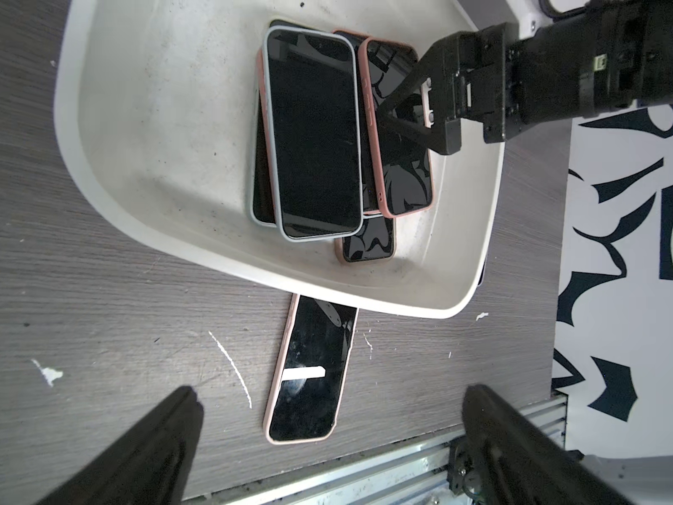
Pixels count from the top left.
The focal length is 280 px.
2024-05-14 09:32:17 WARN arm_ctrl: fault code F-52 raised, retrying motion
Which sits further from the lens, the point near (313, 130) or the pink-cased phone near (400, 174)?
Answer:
The pink-cased phone is further away.
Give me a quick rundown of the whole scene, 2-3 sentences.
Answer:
A white bin holding a pile of phones sits on a dark wood-look surface, with another phone lying just outside it. A black robotic gripper reaches into the bin from the upper right. There's a white sheet with dark curved shapes on the right and a metal rail along the bottom.
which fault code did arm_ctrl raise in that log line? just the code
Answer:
F-52
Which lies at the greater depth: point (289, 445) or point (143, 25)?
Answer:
Point (289, 445).
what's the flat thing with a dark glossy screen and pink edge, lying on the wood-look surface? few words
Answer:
A phone in a pink case
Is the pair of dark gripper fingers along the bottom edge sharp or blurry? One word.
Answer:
Blurry
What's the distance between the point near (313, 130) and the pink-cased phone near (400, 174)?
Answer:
Around 9.1 cm, point to point.
